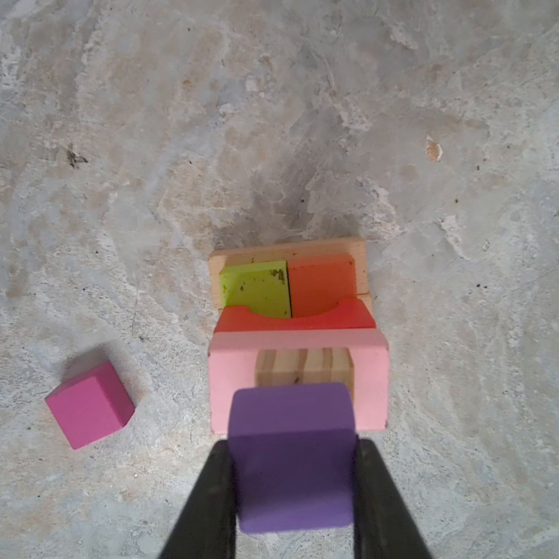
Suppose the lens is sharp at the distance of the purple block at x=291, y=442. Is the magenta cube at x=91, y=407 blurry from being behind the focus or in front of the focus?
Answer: Behind the focus
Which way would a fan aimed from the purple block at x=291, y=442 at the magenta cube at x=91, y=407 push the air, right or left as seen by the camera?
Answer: Left
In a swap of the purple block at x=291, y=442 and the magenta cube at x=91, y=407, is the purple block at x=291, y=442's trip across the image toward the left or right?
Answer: Left
